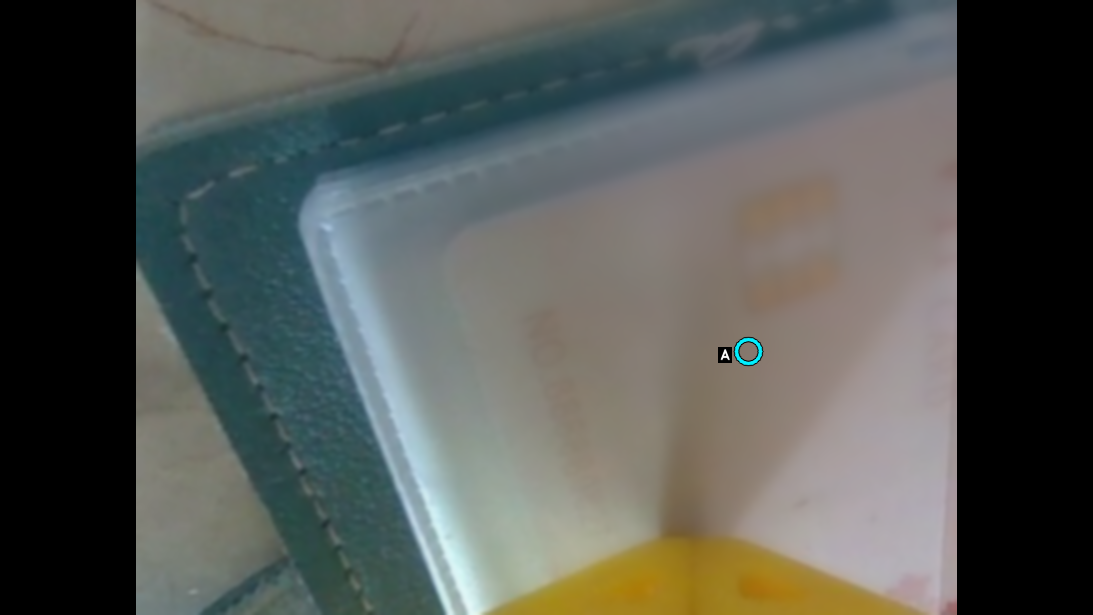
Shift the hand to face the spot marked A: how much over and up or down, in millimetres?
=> right 5; up 27
